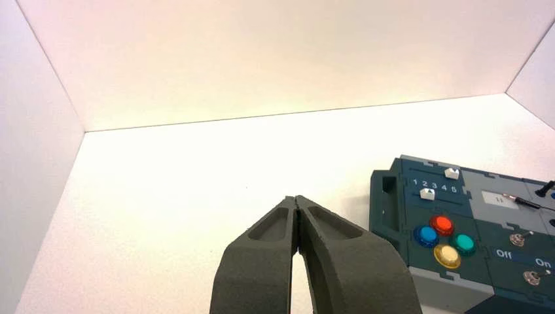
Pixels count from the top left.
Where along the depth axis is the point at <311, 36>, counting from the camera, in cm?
59.6

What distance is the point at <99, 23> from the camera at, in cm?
50.4

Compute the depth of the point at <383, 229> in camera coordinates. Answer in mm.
395

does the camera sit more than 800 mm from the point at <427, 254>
no

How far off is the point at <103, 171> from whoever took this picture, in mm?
561

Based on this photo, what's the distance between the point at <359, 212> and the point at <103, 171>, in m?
0.504

